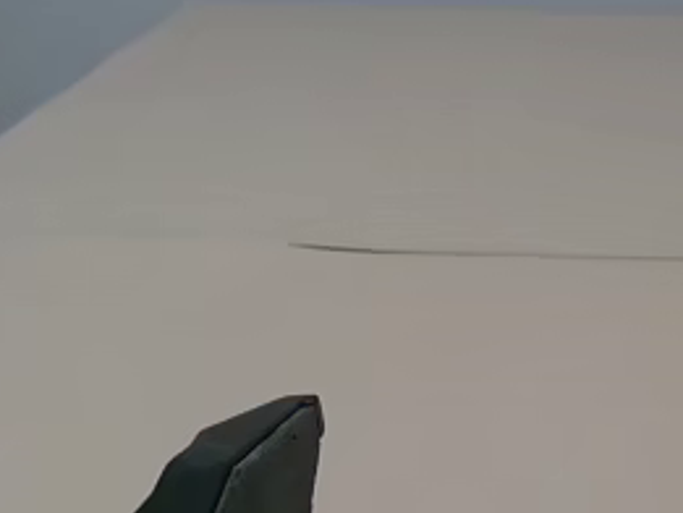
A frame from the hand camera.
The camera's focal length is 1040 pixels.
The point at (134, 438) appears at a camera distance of 30.7 centimeters.
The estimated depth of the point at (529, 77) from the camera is 67.1 centimeters.
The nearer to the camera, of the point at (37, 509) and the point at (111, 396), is the point at (37, 509).
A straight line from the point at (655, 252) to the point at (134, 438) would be 22.4 centimeters long.
